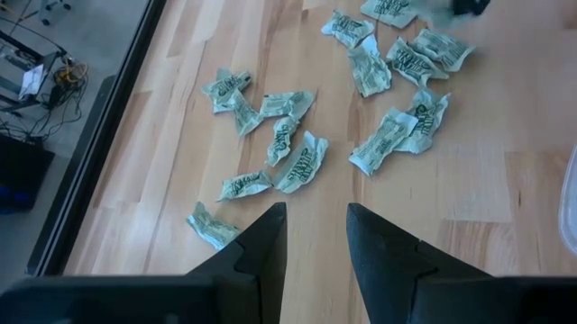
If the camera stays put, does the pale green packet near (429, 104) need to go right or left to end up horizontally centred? left
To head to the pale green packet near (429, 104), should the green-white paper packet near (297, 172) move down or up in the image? up
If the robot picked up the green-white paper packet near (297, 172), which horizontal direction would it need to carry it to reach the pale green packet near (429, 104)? right
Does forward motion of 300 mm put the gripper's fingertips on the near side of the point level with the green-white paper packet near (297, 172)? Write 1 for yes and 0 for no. 0
